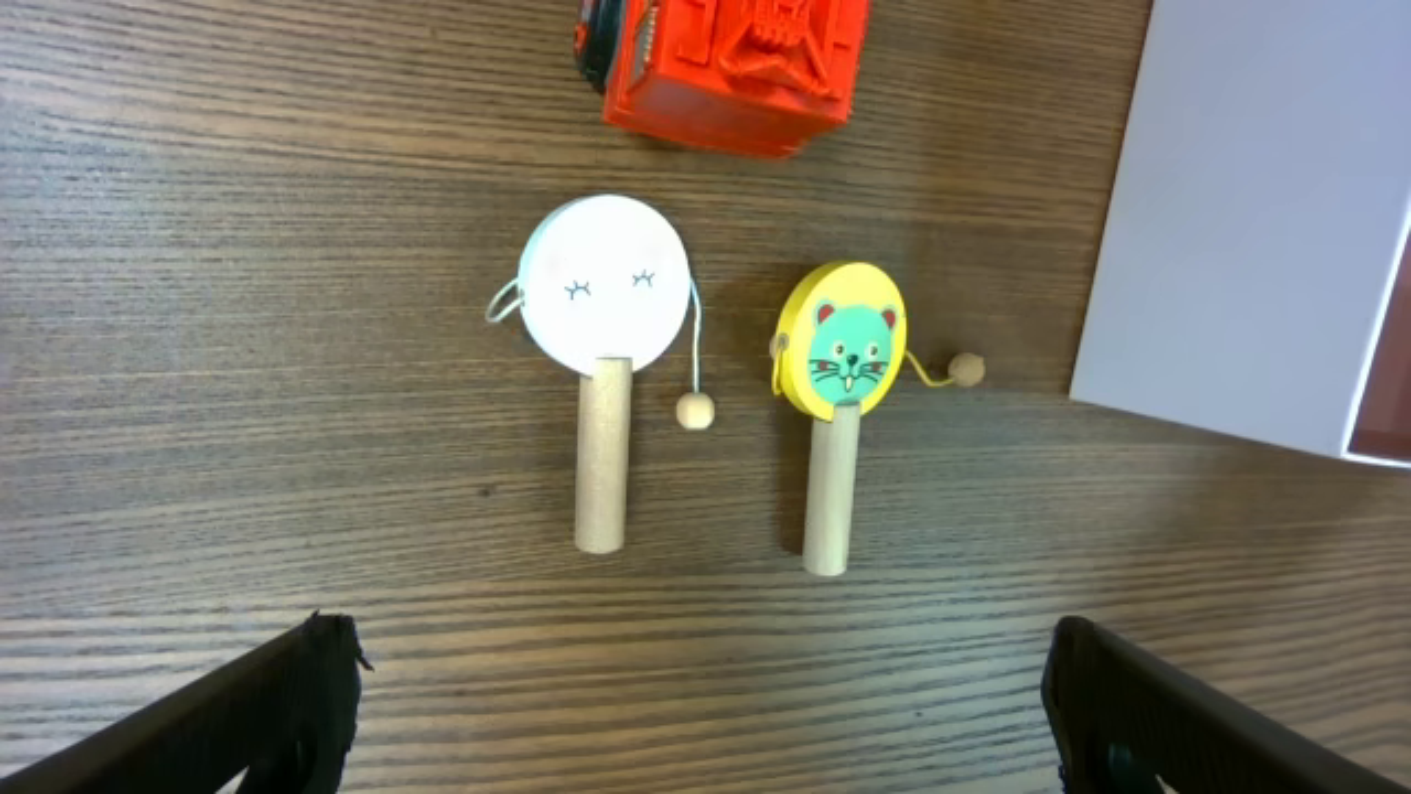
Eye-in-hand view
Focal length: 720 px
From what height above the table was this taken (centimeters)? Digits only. 21.5
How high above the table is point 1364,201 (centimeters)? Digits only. 7.7
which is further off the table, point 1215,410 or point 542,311 point 1215,410
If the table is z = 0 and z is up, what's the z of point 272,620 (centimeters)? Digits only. 0.0
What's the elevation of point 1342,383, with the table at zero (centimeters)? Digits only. 8.8
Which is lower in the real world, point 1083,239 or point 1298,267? point 1083,239
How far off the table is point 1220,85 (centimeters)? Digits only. 2.9
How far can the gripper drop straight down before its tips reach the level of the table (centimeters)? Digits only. 13.1
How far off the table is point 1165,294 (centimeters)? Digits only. 3.1
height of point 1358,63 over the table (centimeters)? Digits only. 6.8
